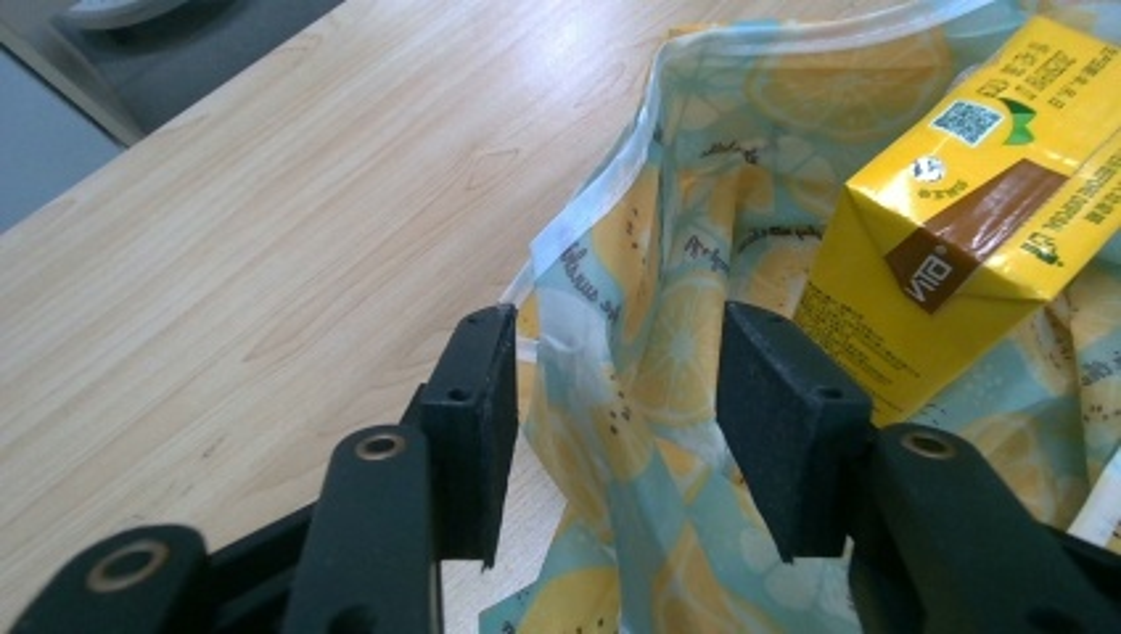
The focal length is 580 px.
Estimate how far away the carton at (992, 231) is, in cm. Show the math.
Physical size ≈ 4.1 cm
Edges: (907, 133), (1051, 298)
Apparent size = √((1051 - 907)² + (298 - 133)²) = 219 px
Depth = focal length × physical size / apparent size = 580 × 4.1 / 219 = 10.9 cm
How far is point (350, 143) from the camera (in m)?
0.304
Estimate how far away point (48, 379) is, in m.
0.267
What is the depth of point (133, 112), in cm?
135.6
